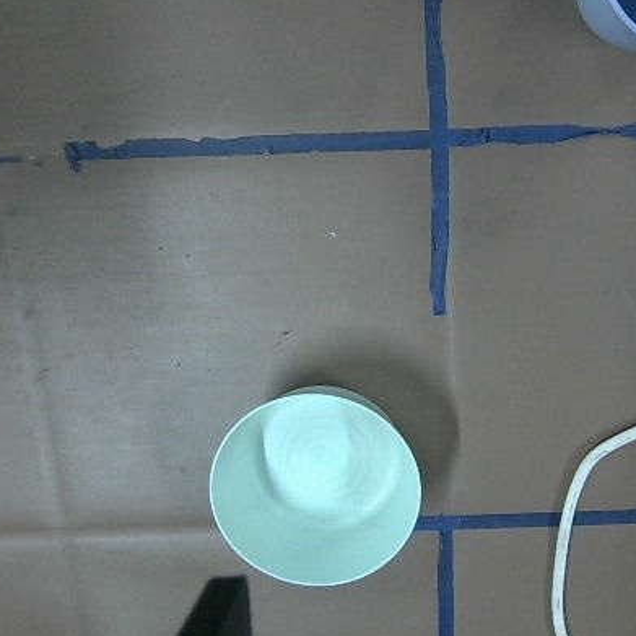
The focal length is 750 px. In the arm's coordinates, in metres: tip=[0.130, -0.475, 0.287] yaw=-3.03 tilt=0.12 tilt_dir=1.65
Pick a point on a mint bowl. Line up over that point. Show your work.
Mint bowl: pixel (314, 485)
Going straight down, the gripper lands at: (443, 314)
Gap right in the image: about -0.081 m
Gap up in the image: about -0.109 m
Image right, in the arm's axes = (cos(yaw), sin(yaw)) = (cos(-3.03), sin(-3.03)) = (-0.994, -0.111)
Image up, in the arm's axes = (-sin(yaw), cos(yaw)) = (0.111, -0.994)
Move = gap right * image right + gap up * image up = -0.081 * (-0.994, -0.111) + (-0.109) * (0.111, -0.994) = (0.068, 0.117) m
New position = tip + move = (0.130, -0.475) + (0.068, 0.117) = (0.198, -0.358) m
Distance to move = sqrt(0.068^2 + 0.117^2) = 0.135 m
Lined up before moving (within 0.02 m)? 0.135 >= 0.02, so no
